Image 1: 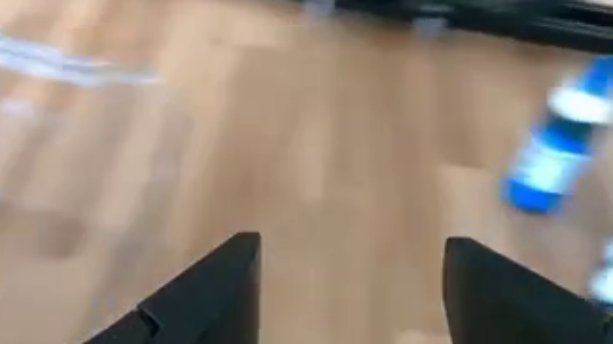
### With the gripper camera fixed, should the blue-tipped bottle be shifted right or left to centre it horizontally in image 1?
Left.

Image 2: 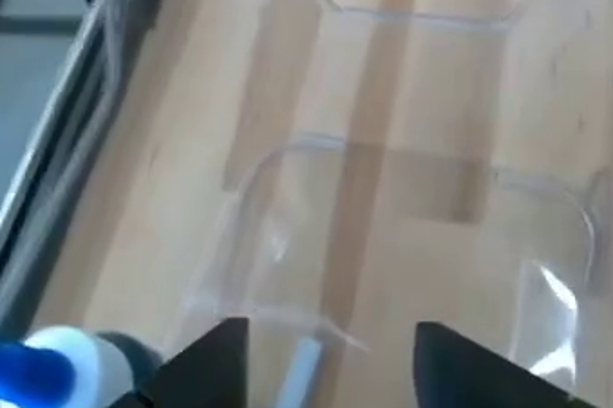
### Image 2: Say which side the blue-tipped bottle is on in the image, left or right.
Left.

